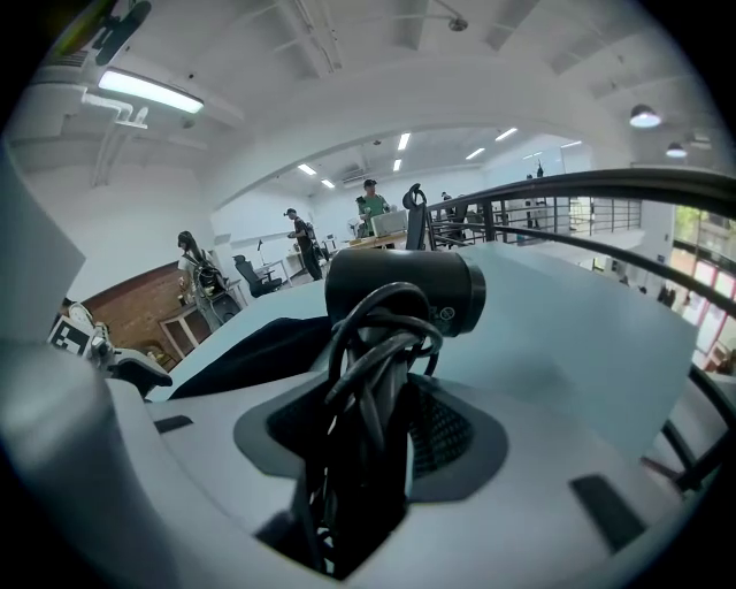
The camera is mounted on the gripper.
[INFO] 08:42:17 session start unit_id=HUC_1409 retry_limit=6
Prompt: between point (x=375, y=356) and the point seen at (x=391, y=267) which is further from camera
Use a full sentence.
Response: For point (x=375, y=356) versus the point seen at (x=391, y=267), the deeper object is the point seen at (x=391, y=267).

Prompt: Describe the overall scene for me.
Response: This is a fisheye view of a bright indoor workspace with white walls and ceiling lights. A black cylindrical device with bundled dark cables sits in the foreground, mounted on a pale body. Several people are standing in the background, and a dark railing runs along the right side.

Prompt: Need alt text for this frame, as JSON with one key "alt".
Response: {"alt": "Fisheye view of a white-walled workspace with black cables and a cylindrical device up front and people standing behind"}

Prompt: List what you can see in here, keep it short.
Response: A black cylindrical device, black cables, a pale table, a dark railing, an office chair, several people and ceiling lights.

Prompt: Report the point-to-point distance between the point seen at (x=391, y=267) and point (x=278, y=166). Use a full sentence.
Response: The estimated distance from point (x=278, y=166) to the point seen at (x=391, y=267) is 292.3 cm.

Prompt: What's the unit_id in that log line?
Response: HUC_1409

Prompt: What is the distance between the camera and point (x=499, y=288)? Tell me briefly.
Response: The scene depth at point (x=499, y=288) is 32.5 cm.

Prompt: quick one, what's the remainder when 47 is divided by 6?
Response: The remainder is 5, since 6 times 7 is 42.

